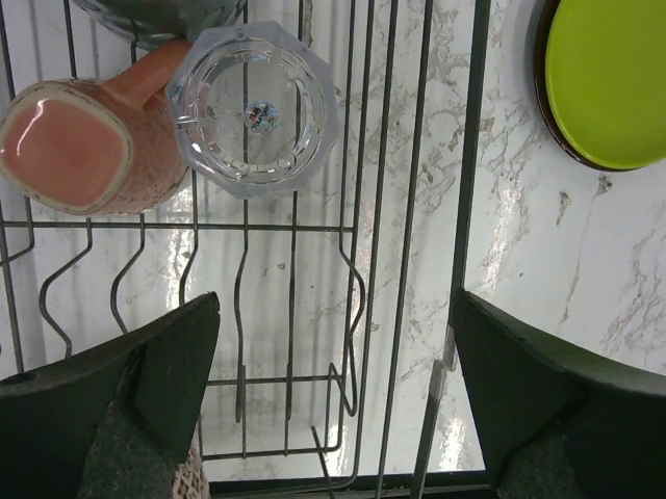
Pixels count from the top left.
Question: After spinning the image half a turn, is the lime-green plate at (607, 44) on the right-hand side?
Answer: no

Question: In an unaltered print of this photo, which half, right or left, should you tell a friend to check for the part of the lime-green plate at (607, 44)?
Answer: right

